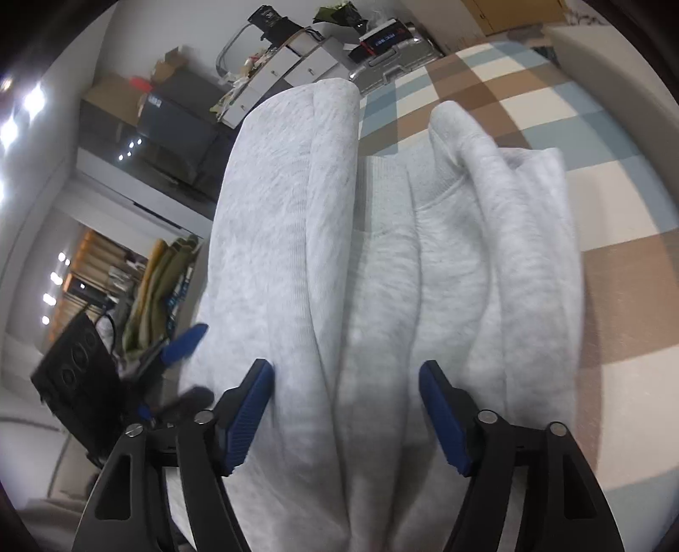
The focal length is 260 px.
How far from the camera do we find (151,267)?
45.0cm

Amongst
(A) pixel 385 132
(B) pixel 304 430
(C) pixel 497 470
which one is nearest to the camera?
(C) pixel 497 470

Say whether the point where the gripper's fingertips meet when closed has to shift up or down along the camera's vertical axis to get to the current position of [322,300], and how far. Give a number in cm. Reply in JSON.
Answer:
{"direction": "up", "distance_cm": 3.4}

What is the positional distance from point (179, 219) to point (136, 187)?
73.4 centimetres

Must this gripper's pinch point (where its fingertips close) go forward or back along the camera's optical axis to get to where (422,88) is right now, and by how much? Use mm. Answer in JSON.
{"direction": "forward", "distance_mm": 153}

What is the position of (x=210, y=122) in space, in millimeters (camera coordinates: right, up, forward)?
(-1041, 1317, 1472)

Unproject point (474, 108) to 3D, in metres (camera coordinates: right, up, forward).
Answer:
(0.132, 0.195, 0.199)

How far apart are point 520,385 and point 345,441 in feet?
0.255

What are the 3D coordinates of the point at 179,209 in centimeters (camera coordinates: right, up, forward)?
(-194.8, 100.2, 247.6)

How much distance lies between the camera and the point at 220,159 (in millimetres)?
1800

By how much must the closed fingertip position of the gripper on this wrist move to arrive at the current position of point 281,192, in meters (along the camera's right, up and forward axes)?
(-0.039, 0.096, 0.009)

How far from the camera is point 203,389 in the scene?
144 millimetres

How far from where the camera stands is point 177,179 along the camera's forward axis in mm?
2086

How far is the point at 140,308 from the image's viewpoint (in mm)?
437

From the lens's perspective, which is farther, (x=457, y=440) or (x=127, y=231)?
(x=127, y=231)

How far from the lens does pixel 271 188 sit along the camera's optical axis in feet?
0.466

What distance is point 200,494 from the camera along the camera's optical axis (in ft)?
0.134

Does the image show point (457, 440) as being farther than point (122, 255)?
No

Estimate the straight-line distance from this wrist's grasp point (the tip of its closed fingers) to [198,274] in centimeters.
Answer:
50.9

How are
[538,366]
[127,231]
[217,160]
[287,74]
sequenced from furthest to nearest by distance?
[127,231], [217,160], [287,74], [538,366]

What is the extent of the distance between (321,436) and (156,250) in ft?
1.858

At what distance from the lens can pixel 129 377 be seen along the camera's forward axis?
17.1cm

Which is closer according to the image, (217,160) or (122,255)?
(217,160)

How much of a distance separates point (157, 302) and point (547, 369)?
0.580 m

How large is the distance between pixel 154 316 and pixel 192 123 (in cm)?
188.1

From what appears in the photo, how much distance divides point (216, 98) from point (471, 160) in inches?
94.84

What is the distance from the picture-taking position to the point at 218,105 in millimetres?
1473
